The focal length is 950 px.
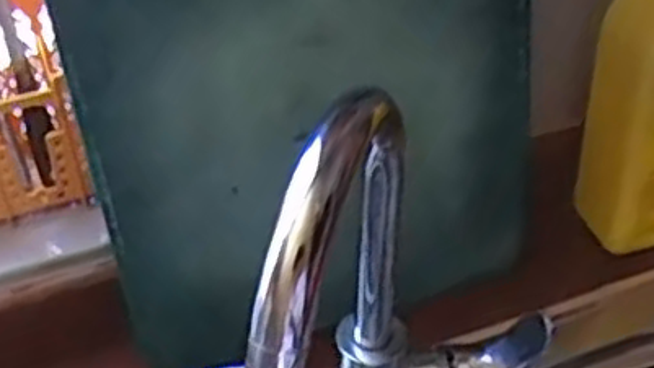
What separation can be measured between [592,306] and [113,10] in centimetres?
42.3

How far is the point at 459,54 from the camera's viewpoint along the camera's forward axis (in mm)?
634

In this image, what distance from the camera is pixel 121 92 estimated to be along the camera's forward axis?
556 mm

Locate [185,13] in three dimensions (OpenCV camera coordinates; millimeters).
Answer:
(-84, -101, 558)

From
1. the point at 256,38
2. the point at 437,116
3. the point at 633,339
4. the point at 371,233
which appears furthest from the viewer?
the point at 633,339

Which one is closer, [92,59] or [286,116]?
[92,59]

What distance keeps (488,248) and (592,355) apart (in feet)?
0.370

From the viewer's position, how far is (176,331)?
0.623 meters

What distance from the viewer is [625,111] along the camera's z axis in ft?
2.239

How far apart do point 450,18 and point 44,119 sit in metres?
0.283

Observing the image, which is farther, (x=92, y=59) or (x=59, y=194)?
(x=59, y=194)

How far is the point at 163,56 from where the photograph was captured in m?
0.563

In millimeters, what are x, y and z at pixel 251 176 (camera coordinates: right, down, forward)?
(-48, -5, 609)

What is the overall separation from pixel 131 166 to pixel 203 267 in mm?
84

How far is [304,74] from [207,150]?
0.257 ft

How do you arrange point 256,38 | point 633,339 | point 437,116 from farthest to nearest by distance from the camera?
point 633,339
point 437,116
point 256,38

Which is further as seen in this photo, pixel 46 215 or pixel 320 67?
pixel 46 215

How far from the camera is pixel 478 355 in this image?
610 mm

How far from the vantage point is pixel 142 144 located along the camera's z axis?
574 mm

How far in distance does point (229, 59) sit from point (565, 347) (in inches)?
13.69

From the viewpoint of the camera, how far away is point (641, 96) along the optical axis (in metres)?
0.667

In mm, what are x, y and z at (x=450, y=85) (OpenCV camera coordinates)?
(84, -67, 641)

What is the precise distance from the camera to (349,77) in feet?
2.018
